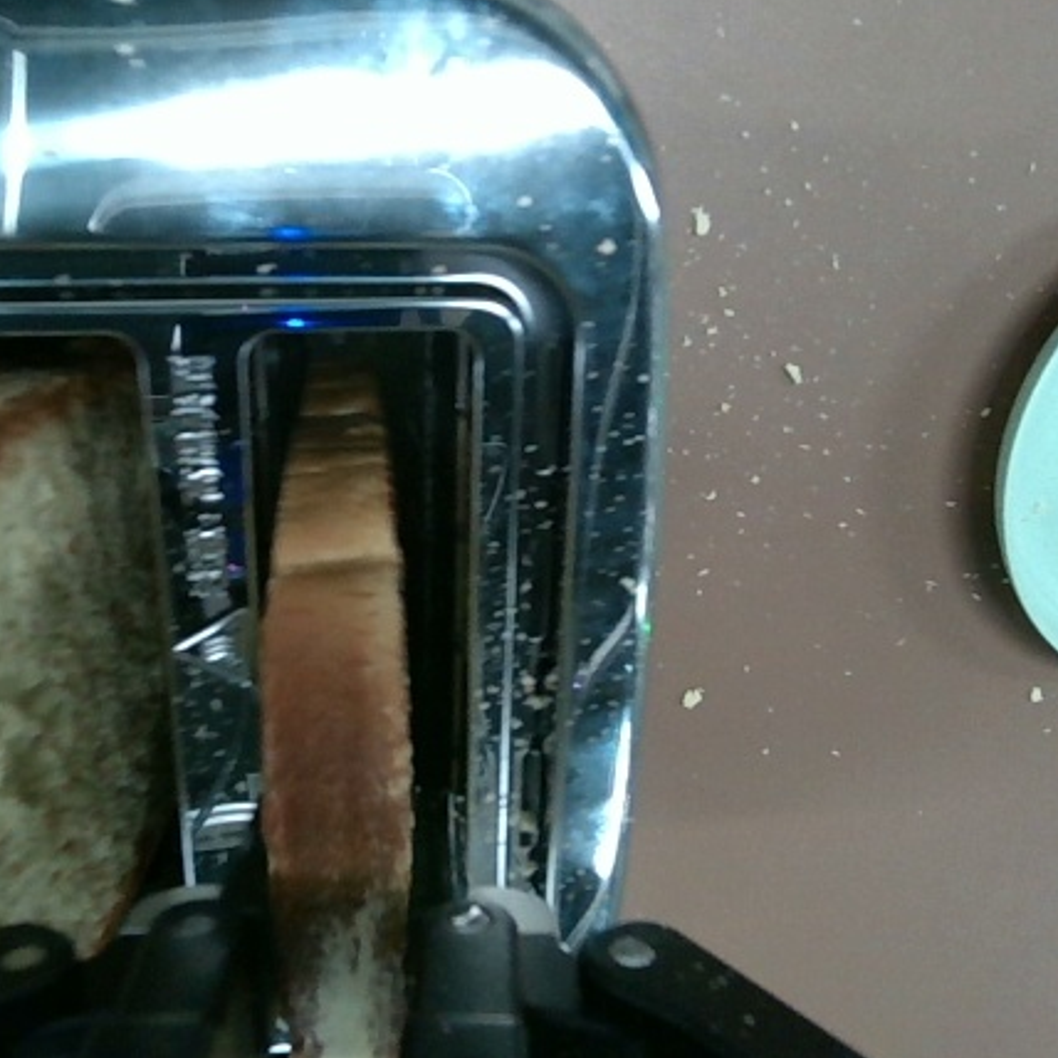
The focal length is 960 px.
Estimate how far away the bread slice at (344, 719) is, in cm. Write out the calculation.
Actual size ~ 1.8 cm
Edges: (262, 722), (408, 718)
Size in the image = sqrt((408 - 262)**2 + (722 - 718)**2) = 146 px
Depth = focal length * actual size / size in the image = 960 * 1.8 / 146 = 11.8 cm
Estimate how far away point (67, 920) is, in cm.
16.2
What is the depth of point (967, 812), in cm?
41.5
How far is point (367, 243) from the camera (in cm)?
14.1
